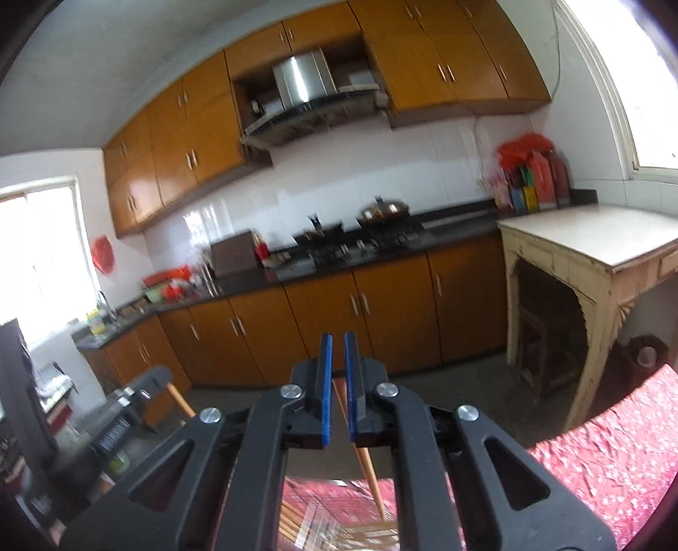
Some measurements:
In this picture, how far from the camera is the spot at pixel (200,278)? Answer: Approx. 2003 millimetres.
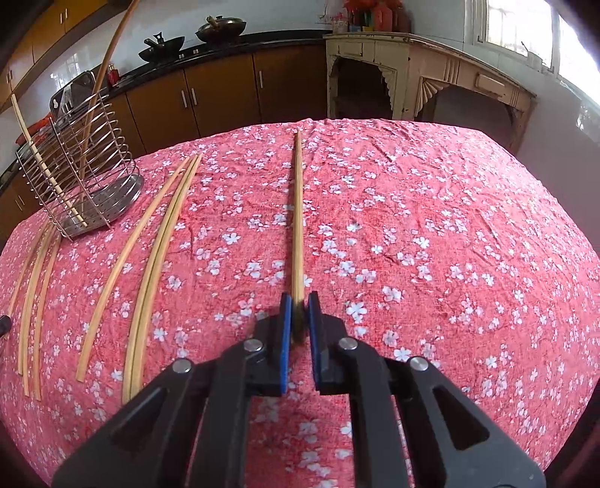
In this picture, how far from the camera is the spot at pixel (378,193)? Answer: Approx. 195 millimetres.
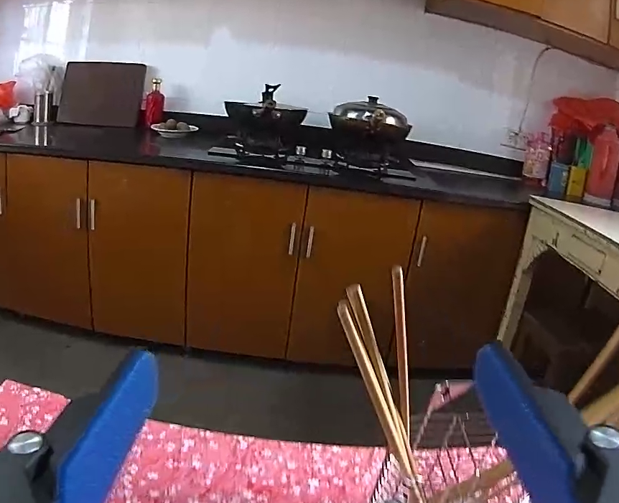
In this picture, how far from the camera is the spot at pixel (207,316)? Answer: Approx. 1545 millimetres.
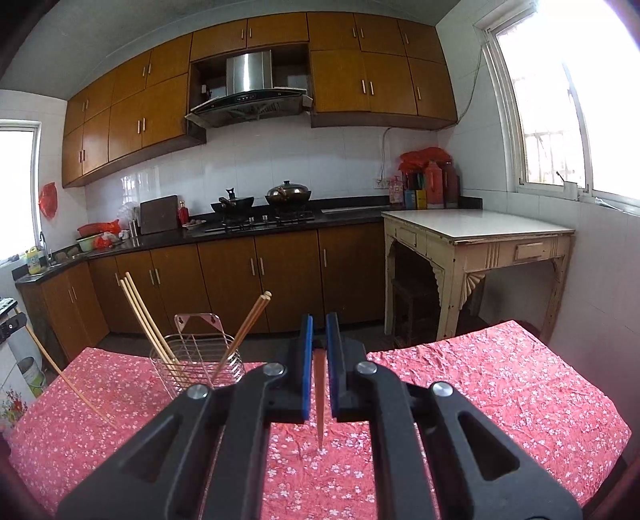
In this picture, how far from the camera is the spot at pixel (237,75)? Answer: Approx. 1310 millimetres.
